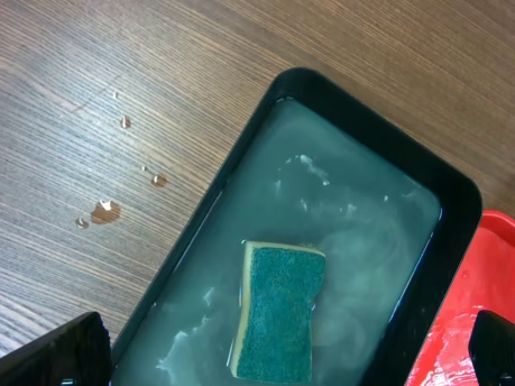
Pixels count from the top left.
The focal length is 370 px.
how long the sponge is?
0.091 metres
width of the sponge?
0.048 metres
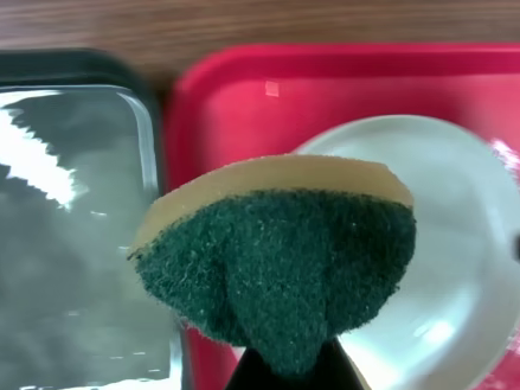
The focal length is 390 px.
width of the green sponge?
0.039 metres
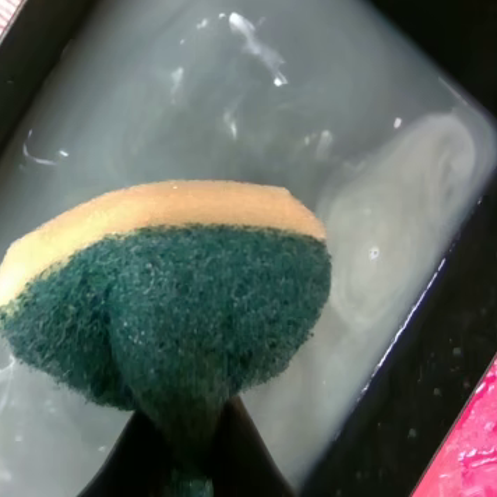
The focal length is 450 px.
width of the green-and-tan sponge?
0.047 metres
